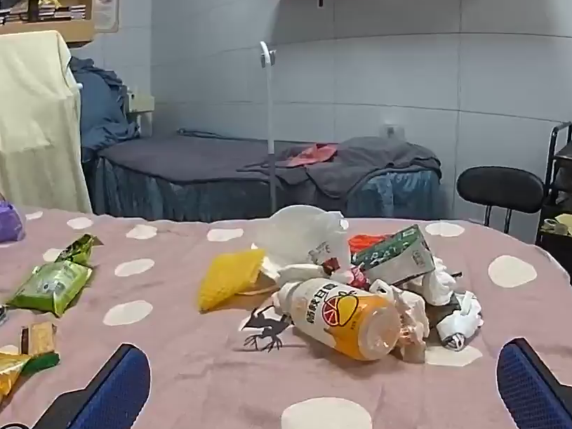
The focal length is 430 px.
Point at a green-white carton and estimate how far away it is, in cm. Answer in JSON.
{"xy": [394, 255], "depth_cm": 47.0}
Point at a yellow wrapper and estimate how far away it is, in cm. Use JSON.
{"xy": [229, 279], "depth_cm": 51.6}
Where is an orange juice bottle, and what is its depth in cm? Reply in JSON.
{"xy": [344, 317], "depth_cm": 36.6}
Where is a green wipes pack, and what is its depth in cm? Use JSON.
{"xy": [50, 285], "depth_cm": 51.5}
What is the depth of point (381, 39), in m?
1.66
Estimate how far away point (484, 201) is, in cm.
133.2
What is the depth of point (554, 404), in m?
0.08
